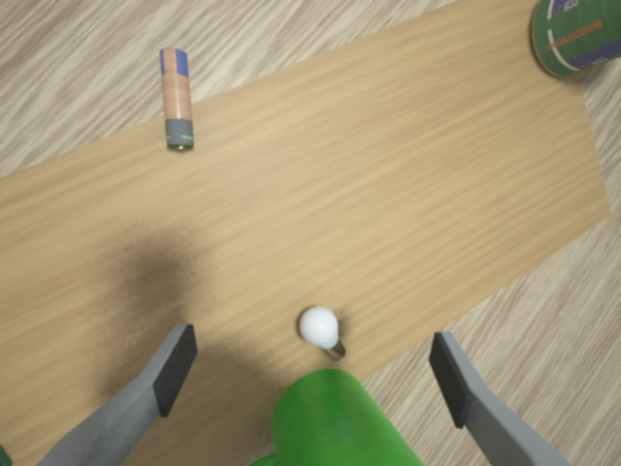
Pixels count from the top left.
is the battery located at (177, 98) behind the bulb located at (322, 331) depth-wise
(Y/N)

N

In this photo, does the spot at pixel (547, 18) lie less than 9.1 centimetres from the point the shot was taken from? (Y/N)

N

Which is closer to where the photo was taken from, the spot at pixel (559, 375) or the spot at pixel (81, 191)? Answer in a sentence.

That's the spot at pixel (81, 191).

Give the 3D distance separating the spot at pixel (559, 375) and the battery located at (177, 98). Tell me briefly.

Somewhere around 38.9 centimetres.

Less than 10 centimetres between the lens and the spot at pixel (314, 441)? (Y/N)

N

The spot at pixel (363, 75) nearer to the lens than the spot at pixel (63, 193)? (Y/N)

N

